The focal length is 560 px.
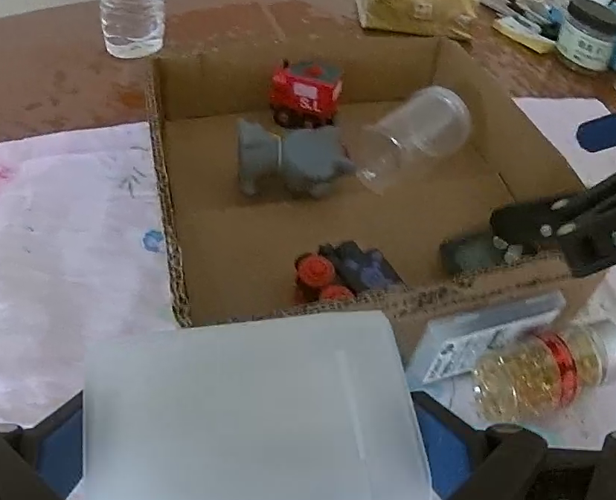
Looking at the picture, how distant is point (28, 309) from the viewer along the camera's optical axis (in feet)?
0.99

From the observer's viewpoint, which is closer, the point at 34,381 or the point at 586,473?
the point at 586,473

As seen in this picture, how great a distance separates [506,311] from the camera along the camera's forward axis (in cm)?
27.6

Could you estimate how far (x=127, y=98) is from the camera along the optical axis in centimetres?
46.0

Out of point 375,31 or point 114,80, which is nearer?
point 114,80

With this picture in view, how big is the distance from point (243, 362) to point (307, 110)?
11.96 inches

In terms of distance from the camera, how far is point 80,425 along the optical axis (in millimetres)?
117

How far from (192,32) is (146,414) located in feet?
1.69

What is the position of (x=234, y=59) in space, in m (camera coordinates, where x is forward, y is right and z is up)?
(0.398, -0.053, 0.144)

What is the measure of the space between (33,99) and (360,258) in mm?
347

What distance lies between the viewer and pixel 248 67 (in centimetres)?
40.6

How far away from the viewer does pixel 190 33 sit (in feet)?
1.80

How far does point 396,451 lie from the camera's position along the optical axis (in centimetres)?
12.2

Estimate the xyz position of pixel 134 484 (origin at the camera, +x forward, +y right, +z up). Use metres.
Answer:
(0.111, -0.038, -0.052)

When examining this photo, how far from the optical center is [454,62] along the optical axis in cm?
43.0

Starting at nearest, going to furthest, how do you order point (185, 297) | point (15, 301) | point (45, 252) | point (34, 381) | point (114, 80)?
point (185, 297)
point (34, 381)
point (15, 301)
point (45, 252)
point (114, 80)

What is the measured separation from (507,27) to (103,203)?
0.53 meters

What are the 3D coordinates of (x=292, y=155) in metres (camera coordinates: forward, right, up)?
(0.340, -0.010, 0.058)

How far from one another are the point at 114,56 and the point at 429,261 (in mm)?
373

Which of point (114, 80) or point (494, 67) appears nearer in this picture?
point (114, 80)

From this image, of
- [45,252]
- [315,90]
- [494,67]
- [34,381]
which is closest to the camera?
[34,381]

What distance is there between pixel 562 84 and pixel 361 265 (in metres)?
0.42

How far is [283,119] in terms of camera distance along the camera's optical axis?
418 mm
